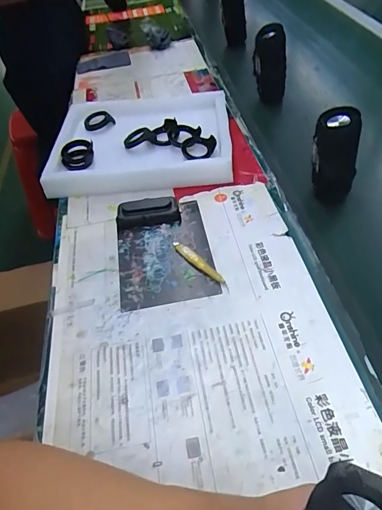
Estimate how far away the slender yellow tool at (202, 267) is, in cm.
59.4
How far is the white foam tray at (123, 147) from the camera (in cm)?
79.8
